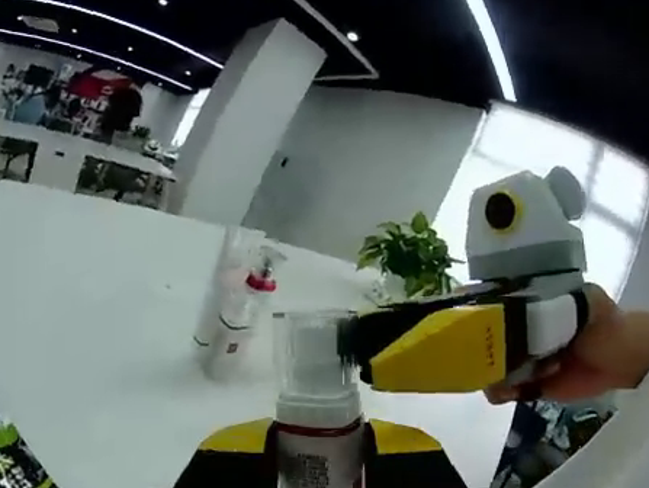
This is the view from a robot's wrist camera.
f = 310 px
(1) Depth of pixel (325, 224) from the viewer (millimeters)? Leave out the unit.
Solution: 3187
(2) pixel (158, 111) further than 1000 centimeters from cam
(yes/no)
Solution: no
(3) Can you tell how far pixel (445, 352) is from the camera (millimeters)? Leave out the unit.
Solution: 80
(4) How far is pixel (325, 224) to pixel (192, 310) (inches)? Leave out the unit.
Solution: 107.8
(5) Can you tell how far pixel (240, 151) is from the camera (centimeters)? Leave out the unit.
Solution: 268.1
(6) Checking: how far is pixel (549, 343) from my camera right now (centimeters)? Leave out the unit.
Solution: 8.8
